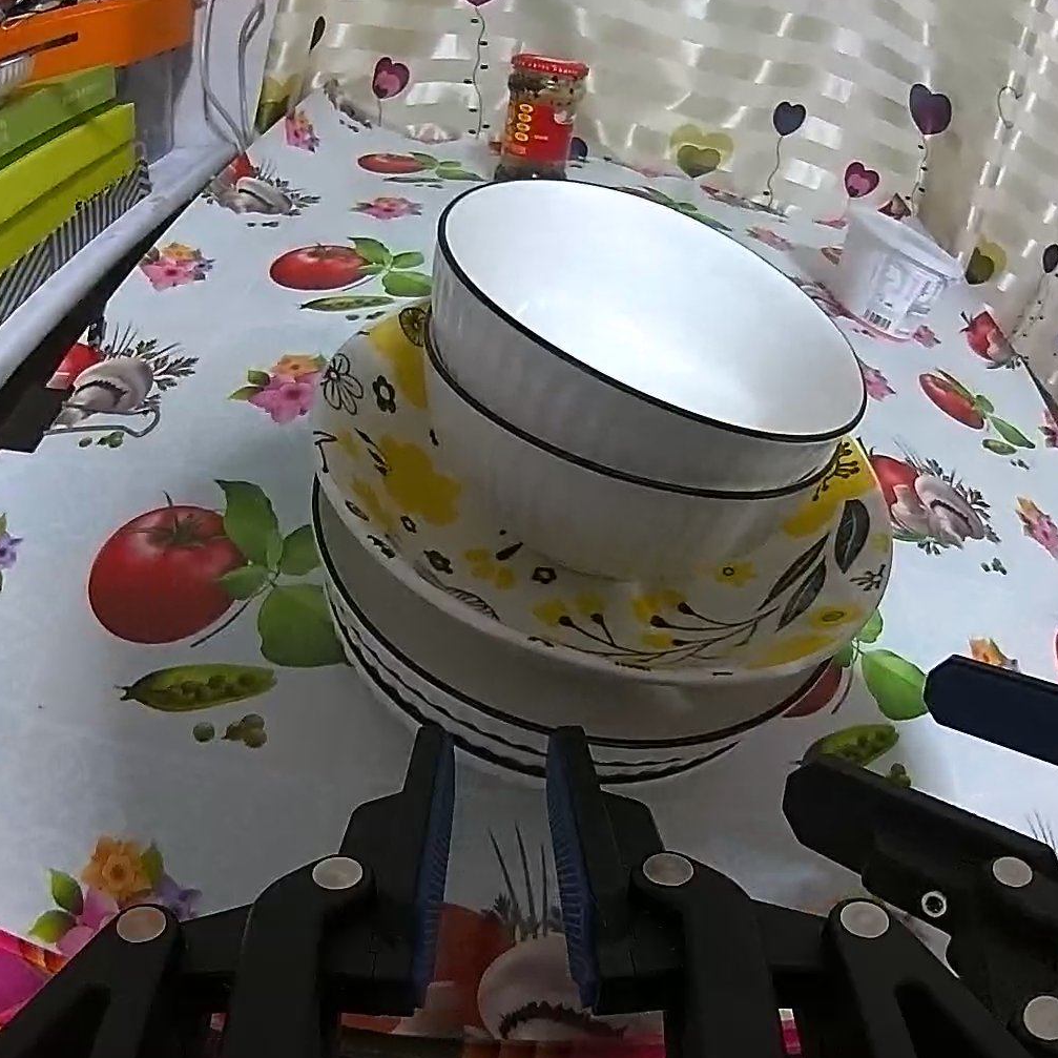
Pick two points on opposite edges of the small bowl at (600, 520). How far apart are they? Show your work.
Real span ≈ 8.8 cm
Edges: (429, 411), (756, 546)
Span in pixels = √((756 − 429)² + (546 − 411)²) = 354 px
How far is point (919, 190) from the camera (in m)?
0.557
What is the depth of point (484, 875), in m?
0.182
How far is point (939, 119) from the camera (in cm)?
46.7
